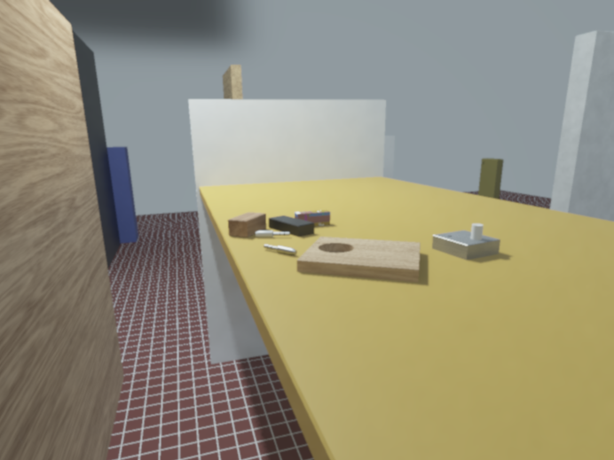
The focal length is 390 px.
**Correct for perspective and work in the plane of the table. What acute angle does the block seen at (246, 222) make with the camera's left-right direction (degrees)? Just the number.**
68

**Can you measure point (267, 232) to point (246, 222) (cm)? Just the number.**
4.1

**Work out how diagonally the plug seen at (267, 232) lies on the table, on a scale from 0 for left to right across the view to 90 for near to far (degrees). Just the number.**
2

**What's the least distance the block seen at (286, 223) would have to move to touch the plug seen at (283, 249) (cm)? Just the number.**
8.7

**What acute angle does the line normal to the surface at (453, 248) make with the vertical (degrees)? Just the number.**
90

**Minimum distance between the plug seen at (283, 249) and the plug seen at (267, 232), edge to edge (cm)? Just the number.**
6.6

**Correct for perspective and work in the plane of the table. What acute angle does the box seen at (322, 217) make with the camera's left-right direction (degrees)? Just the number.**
18

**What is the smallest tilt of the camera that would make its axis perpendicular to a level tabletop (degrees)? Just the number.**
76

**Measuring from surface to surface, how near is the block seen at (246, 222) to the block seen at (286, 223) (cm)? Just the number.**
0.6

